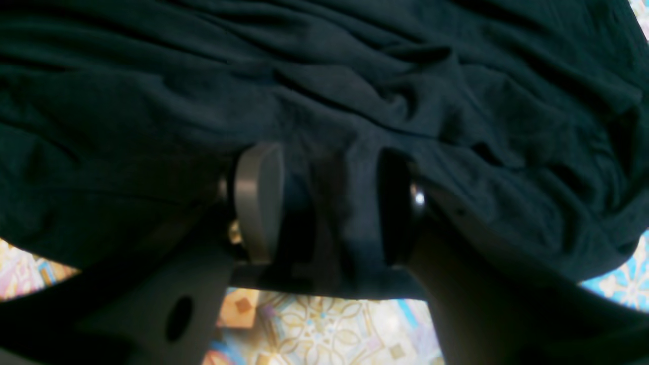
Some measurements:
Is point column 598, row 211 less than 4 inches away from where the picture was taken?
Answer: nope
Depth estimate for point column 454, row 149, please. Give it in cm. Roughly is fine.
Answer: 15 centimeters
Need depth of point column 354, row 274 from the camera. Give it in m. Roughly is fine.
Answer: 0.14 meters
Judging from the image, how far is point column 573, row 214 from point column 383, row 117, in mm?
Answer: 114 millimeters
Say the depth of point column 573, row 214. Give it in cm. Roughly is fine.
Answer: 15 centimeters
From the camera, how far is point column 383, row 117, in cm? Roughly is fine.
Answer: 15 centimeters
